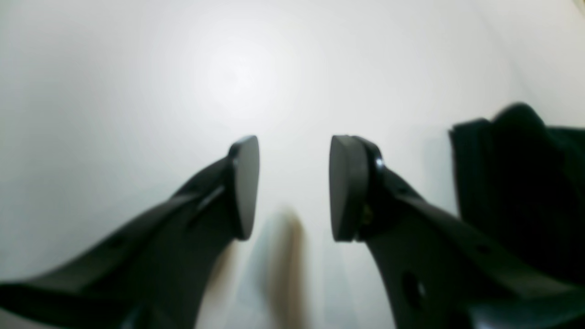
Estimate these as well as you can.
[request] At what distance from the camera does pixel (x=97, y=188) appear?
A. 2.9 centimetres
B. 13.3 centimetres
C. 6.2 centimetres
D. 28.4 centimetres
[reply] B.
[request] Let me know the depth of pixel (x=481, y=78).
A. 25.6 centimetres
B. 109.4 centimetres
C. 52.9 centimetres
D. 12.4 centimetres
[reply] A.
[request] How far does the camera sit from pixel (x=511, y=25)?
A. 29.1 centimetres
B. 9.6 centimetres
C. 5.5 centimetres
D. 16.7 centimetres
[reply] A.
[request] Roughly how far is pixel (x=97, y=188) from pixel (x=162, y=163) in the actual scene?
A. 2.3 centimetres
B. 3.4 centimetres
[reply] B.
